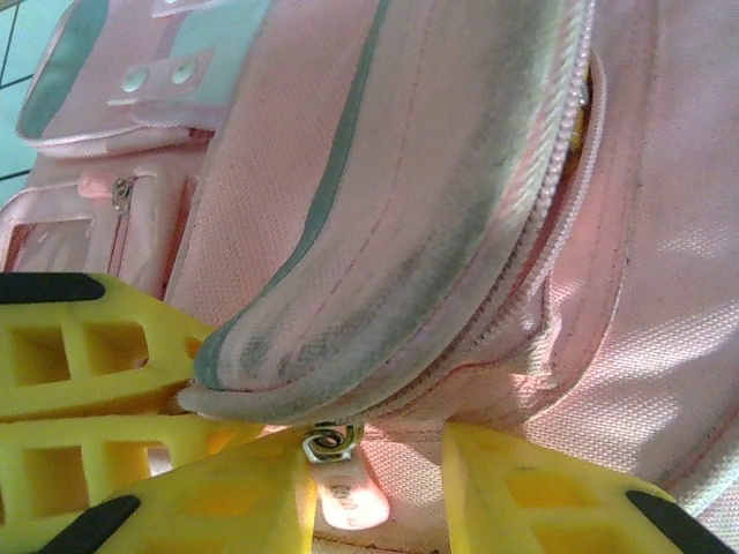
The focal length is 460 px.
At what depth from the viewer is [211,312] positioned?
0.125m

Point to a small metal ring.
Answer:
(327,440)

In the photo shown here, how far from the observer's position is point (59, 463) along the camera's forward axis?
0.076 meters

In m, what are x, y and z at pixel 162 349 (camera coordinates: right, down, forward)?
(-0.041, 0.013, 0.090)

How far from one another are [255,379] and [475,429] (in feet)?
0.135

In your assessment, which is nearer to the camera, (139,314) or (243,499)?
(243,499)

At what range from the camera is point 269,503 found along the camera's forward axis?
0.063 meters

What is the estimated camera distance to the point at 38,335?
0.270ft

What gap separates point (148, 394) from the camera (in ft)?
0.280

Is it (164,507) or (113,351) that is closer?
(164,507)

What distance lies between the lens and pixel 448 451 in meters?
0.083

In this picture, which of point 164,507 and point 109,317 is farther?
point 109,317

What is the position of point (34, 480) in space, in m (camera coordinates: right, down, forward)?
(-0.054, 0.032, 0.072)

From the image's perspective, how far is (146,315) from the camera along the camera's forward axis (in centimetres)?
9.2

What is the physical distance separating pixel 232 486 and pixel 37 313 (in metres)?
0.048

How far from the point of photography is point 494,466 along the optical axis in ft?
0.233
